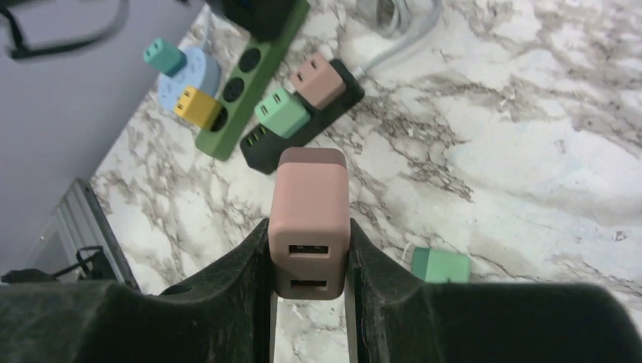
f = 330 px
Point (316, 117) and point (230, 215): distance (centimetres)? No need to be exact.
17 centimetres
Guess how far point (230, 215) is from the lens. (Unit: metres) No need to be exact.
0.43 metres
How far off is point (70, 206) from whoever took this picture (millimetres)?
629 millimetres
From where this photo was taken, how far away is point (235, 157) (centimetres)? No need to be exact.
45 centimetres
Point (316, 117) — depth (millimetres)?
363 millimetres
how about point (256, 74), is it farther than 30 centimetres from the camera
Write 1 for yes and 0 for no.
1
